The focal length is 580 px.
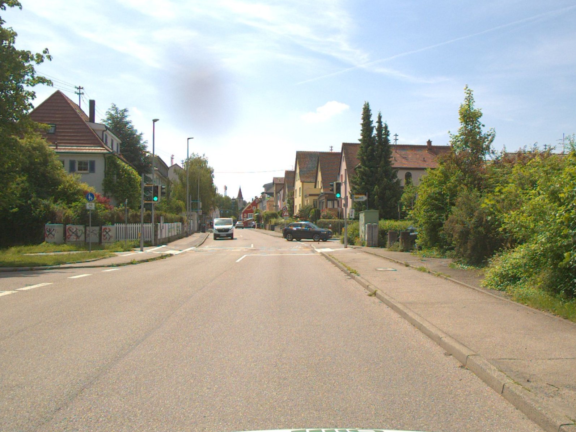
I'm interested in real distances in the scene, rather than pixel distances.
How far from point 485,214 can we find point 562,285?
5567 mm

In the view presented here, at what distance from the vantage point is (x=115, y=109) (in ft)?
221

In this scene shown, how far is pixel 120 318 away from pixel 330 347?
3945mm

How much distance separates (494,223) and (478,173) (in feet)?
22.3

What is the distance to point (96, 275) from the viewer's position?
57.1 feet

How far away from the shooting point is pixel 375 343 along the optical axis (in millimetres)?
7105

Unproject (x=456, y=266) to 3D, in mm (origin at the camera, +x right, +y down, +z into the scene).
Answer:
(4483, 1291, 15430)

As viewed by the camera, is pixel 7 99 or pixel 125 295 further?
pixel 7 99

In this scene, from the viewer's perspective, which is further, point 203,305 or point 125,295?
point 125,295

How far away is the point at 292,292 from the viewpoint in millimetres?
12418

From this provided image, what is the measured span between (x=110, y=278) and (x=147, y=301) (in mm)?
5309

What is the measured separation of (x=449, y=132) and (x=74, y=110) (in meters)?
37.8

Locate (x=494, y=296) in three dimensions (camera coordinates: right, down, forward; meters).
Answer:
(3.79, 1.41, 10.63)

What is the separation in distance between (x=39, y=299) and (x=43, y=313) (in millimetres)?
1911

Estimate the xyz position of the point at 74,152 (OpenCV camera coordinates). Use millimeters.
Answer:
(-18280, -5232, 50673)

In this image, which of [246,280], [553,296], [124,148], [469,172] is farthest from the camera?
[124,148]

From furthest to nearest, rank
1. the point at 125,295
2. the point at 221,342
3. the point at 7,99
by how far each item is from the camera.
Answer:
the point at 7,99, the point at 125,295, the point at 221,342

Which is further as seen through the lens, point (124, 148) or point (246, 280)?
point (124, 148)

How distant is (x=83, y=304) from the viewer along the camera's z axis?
10.8m

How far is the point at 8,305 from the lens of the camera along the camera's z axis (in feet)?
35.1

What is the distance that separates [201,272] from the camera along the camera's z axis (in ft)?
61.2

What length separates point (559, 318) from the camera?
26.7 feet

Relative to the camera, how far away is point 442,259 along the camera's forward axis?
1907cm
